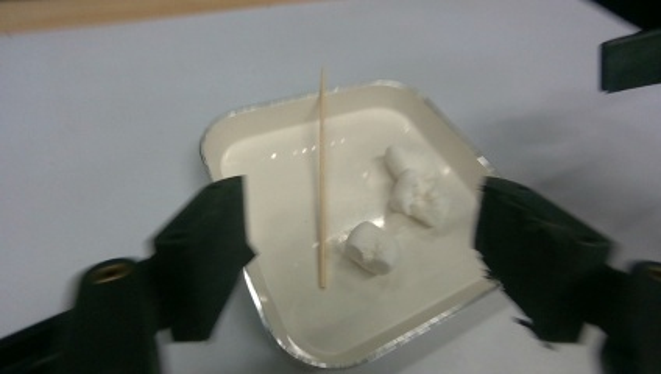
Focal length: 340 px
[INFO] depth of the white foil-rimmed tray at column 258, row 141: 0.210 m
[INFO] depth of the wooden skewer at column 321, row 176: 0.198 m
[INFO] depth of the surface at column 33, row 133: 0.196 m
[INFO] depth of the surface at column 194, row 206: 0.075 m
